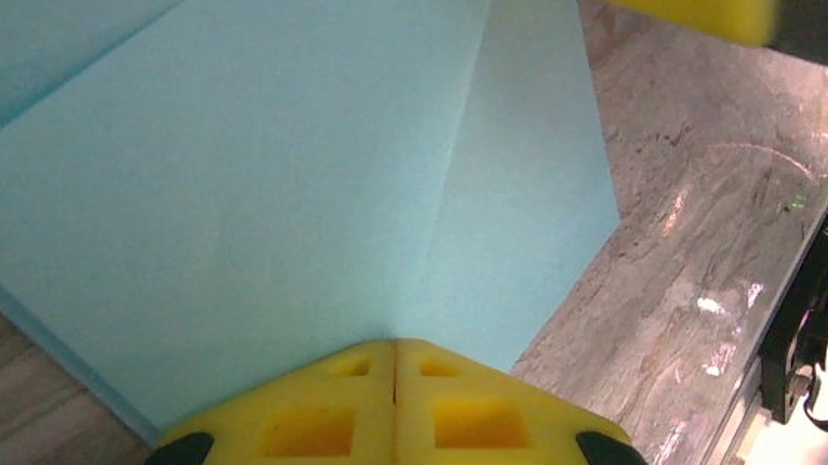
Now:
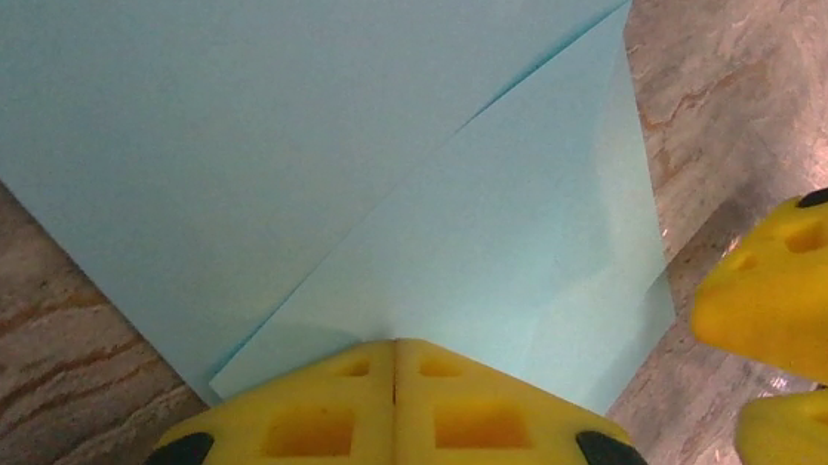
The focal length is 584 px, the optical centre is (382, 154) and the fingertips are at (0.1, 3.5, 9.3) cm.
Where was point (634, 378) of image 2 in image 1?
[583, 283]
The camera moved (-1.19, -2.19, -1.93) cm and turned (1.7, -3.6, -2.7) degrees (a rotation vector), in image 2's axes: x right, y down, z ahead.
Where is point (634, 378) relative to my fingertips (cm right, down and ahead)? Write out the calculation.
Same point in image 1: (583, 283)
Lens distortion: small
With the camera's turn undone = (583, 283) rotated by (-1.7, 3.6, 2.7) degrees = (620, 315)
Parallax in y = 315 − 378 = -63 px
Pixels from centre = 315 − 154 = 161 px
Depth = (focal length × move down − pixels from centre × move ahead) / parallax = (584 × (-2.19) − 161 × (-1.93)) / (-63) = (-1278.96 − (-310.73)) / (-63) = -968.23 / (-63) = 15.4 cm
Right of the camera = (x − centre x) × depth / focal length = (634 − 382) × 15.4 / 584 = 6.6 cm
Down from the camera = (y − centre y) × depth / focal length = (378 − 154) × 15.4 / 584 = 5.9 cm
Offset = (right, down, depth) − fingertips = (6.6, 5.9, 15.4) − (0.1, 3.5, 9.3) = (6.5, 2.4, 6.1) cm
If I closed now, would that point be between the fingertips? no
